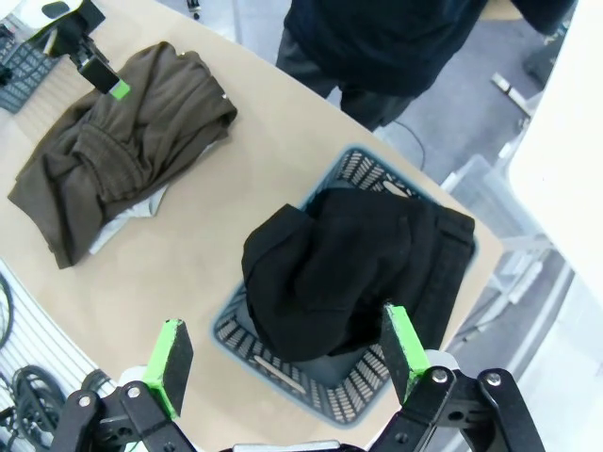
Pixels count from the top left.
Out of point 472,248 and point 193,280, the one further from the camera is point 193,280.
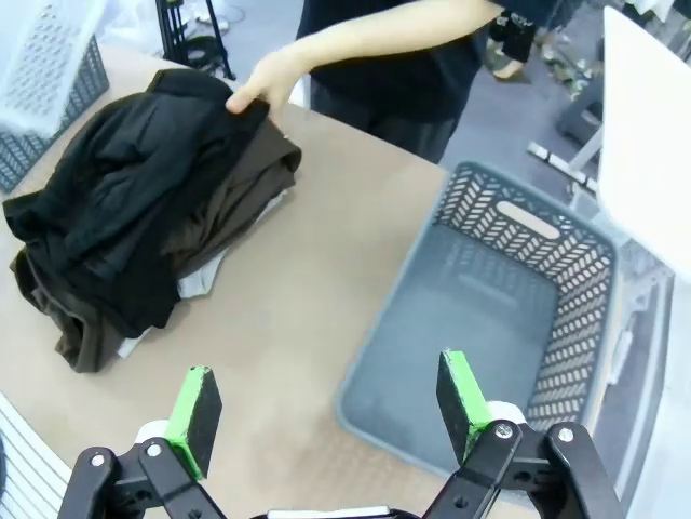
Out of point 15,216 and point 613,296, the one further from the camera is point 613,296.
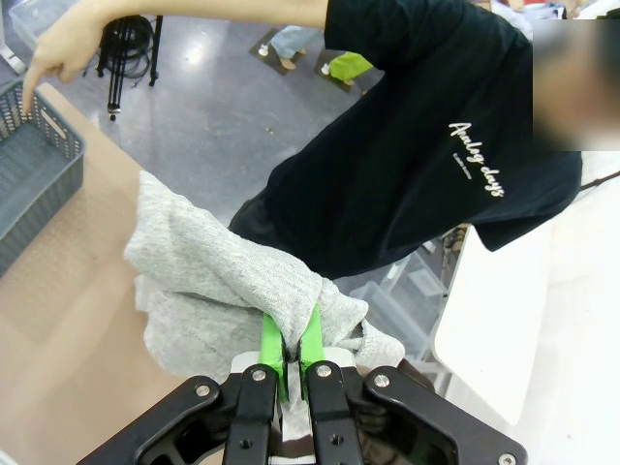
Out of point 559,425 and point 121,287, the one further from the camera is point 559,425.
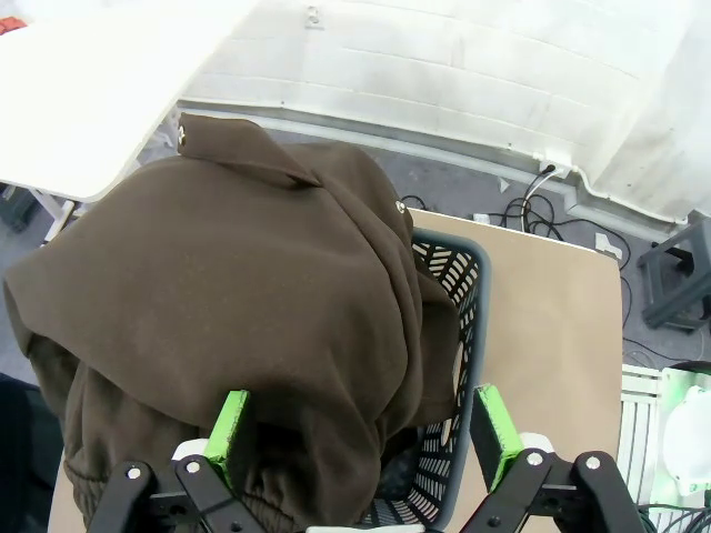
Out of point 560,153 and point 392,331, the one further from the camera is point 560,153.
